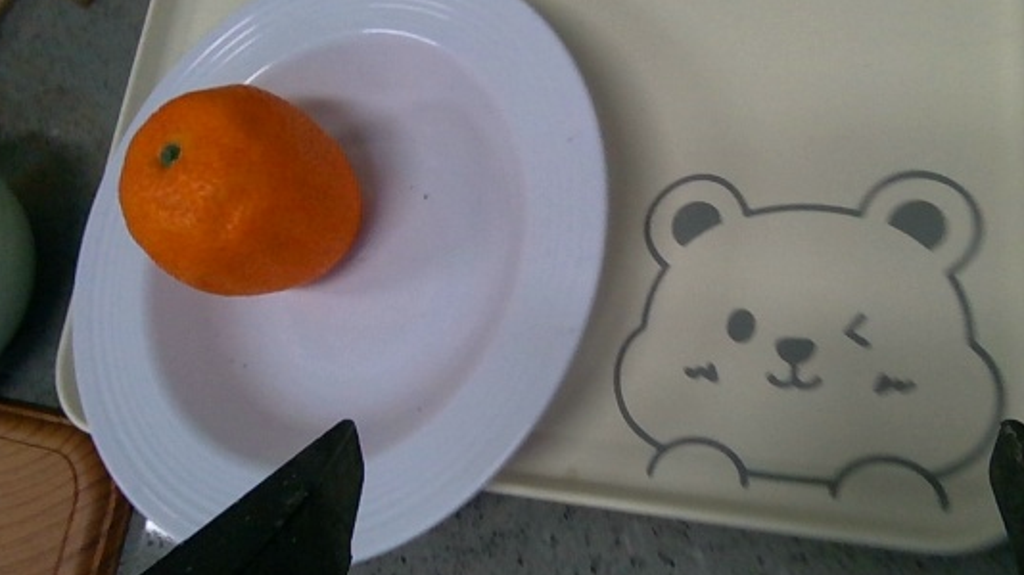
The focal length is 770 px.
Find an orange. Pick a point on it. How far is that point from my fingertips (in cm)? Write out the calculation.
Where the fingertips would meet: pixel (657, 441), depth ≈ 10.0 cm
Orange: pixel (240, 198), depth ≈ 23.9 cm
Forward = object depth − fingertip depth = 23.9 − 10.0 = 13.9 cm
Right of the fingertips ≈ -12.0 cm
Down from the fingertips ≈ -4.5 cm
Total distance = √(forward² + right² + down²) = √(13.9² + (-12.0)² + (-4.5)²) = 18.9 cm
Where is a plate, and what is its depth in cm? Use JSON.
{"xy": [436, 342], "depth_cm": 26.8}
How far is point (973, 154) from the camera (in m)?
0.229
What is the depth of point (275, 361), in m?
0.288
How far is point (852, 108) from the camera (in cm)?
24.5
